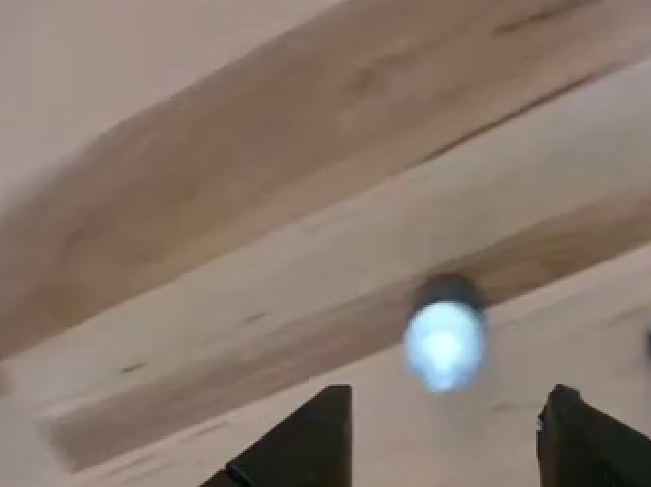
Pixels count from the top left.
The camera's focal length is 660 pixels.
The approach-axis offset between the TCP and the upright dropper bottle near (443, 340) is 4.2 cm.
